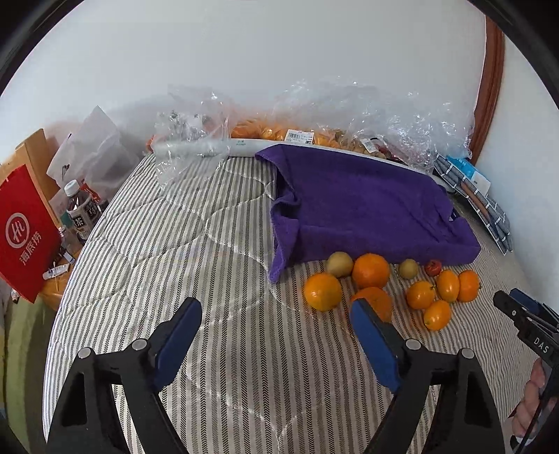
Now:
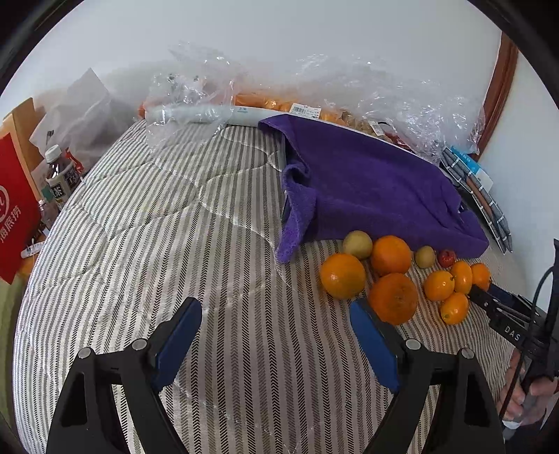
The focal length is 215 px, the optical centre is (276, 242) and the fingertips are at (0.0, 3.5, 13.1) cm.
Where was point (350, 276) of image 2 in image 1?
[328, 293]
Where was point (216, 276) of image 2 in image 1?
[220, 295]
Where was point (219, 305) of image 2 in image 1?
[223, 318]
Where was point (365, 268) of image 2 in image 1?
[344, 284]
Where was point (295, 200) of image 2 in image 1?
[279, 232]
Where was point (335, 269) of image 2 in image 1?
[315, 287]
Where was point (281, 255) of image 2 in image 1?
[272, 276]
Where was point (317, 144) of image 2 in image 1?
[309, 170]
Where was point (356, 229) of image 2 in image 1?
[338, 250]
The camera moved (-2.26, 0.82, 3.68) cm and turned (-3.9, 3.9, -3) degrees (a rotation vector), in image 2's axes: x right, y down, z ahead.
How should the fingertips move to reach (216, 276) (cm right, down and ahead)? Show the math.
Same point in image 1: (220, 295)
Lens distortion: too large to triangulate
Estimated depth ≈ 15.1 cm
Right of the camera ≈ -4.4 cm
Down from the camera ≈ 2.5 cm
From the fingertips = (right, down, depth) − fingertips = (-4.4, 2.5, 15.1) − (0.0, 3.5, 13.1) = (-4.4, -1.0, 2.0) cm
Would closing now pinch that exact spot? no
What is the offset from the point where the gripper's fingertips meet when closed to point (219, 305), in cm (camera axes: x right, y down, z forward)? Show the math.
Same point in image 1: (223, 318)
Lens distortion: too large to triangulate
Estimated depth ≈ 13.7 cm
Right of the camera ≈ -3.8 cm
Down from the camera ≈ 4.3 cm
From the fingertips = (right, down, depth) − fingertips = (-3.8, 4.3, 13.7) − (0.0, 3.5, 13.1) = (-3.8, 0.8, 0.6) cm
Would closing now pinch that exact spot? maybe
